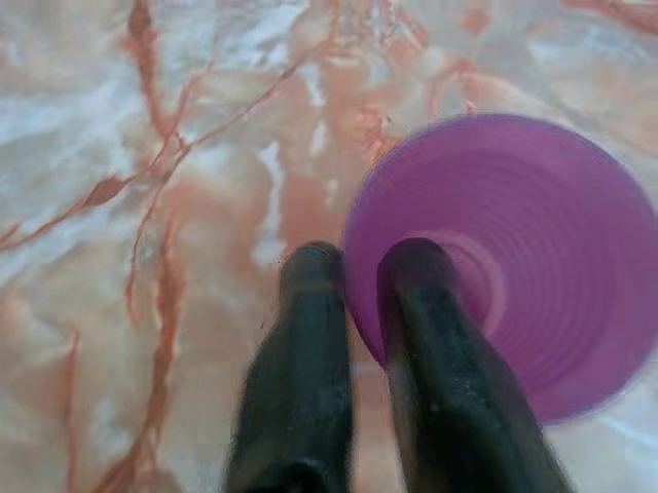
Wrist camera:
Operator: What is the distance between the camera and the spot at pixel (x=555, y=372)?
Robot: Approximately 12.2 centimetres.
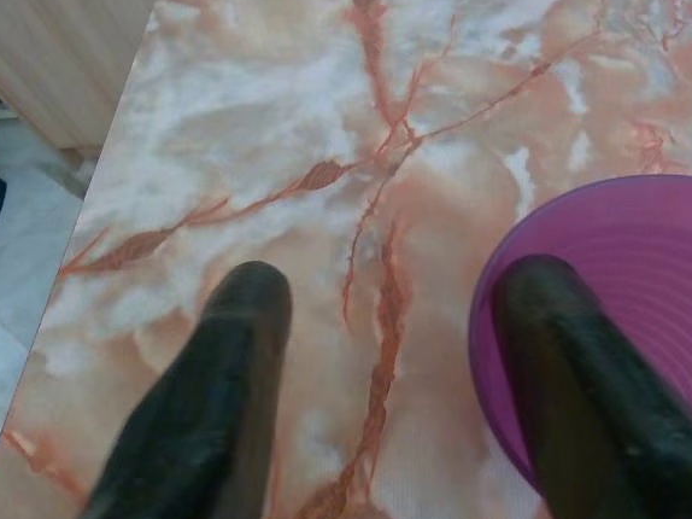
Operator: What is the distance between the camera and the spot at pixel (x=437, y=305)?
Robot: Approximately 18.9 centimetres.
